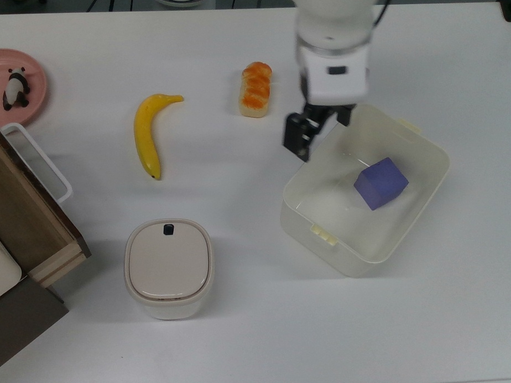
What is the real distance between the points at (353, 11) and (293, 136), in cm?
19.9
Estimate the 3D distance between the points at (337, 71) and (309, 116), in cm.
11.3
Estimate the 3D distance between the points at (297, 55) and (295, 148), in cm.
13.3
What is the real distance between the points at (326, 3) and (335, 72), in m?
0.080
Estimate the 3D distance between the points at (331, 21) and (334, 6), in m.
0.021
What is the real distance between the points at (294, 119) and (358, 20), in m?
0.160
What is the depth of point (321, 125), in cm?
67.2
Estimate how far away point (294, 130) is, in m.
0.652
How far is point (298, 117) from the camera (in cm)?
64.7
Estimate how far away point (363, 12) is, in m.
0.509
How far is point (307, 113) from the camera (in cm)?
65.1
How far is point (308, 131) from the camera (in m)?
0.682
